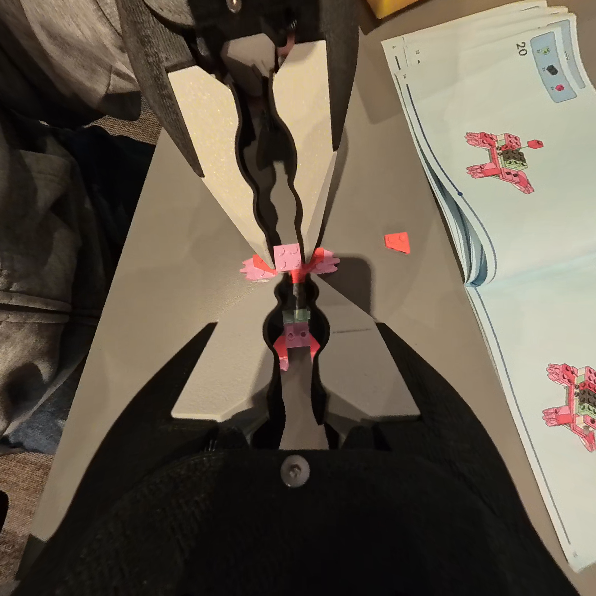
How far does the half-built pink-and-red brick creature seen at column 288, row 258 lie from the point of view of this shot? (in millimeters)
154 mm.

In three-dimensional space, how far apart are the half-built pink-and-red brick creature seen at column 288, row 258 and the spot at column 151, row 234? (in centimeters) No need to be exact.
11 cm.

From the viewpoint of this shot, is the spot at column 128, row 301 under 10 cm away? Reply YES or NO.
NO.

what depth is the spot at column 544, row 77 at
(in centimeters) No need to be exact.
19 cm.

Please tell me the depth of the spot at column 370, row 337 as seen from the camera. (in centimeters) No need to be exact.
9 cm.

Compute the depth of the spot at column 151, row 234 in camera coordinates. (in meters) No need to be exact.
0.19 m.

